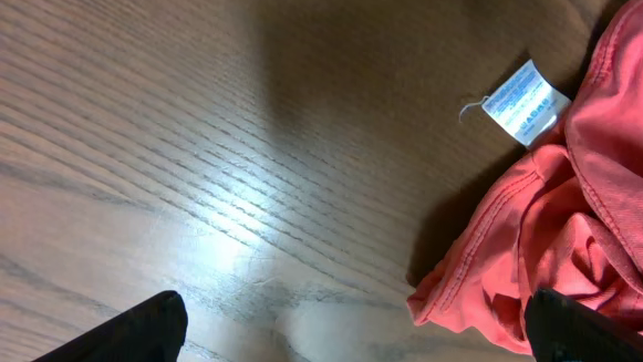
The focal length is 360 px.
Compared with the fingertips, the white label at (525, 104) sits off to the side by 8.9 centimeters right.
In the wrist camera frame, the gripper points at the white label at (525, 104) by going up.
